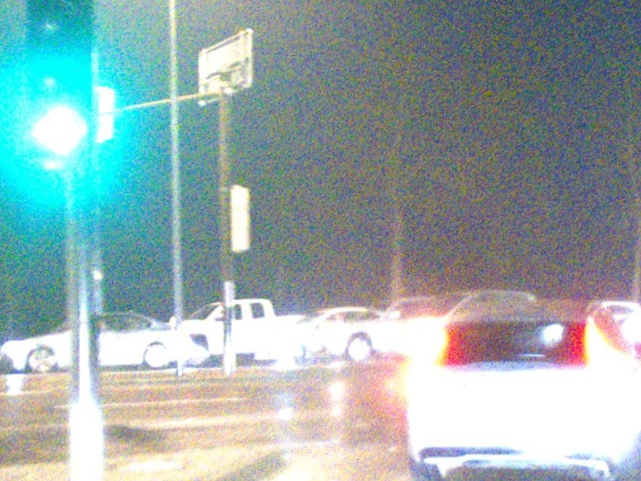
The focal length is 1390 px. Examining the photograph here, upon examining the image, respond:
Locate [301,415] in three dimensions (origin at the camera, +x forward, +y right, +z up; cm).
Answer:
(1790, -24, -215)

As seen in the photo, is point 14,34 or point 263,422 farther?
point 263,422

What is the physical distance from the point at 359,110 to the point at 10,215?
56.0ft

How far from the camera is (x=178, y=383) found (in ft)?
80.9

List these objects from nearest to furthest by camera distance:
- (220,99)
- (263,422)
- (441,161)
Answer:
(263,422) → (220,99) → (441,161)

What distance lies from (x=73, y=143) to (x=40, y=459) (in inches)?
188

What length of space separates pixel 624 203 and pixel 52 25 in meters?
44.8

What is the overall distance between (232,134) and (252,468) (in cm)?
1524

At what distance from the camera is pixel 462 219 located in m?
62.4

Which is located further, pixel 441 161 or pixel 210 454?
pixel 441 161

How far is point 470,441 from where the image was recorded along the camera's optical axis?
9974 mm

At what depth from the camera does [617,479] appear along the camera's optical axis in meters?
10.0

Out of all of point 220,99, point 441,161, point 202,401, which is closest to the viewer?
point 202,401

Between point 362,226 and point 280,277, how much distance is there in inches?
508

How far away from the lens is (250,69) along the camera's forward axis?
2628cm

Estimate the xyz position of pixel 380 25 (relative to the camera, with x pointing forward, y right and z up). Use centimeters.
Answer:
(4761, 205, 699)

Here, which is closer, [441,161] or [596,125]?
[441,161]

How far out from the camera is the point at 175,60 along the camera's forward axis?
25809mm

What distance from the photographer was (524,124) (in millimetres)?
61088

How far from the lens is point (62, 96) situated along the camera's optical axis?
9.68 m

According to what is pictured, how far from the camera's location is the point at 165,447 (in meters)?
14.6

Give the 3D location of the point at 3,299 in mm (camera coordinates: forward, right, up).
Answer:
(66333, -15066, -2676)

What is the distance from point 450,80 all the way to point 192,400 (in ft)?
92.1
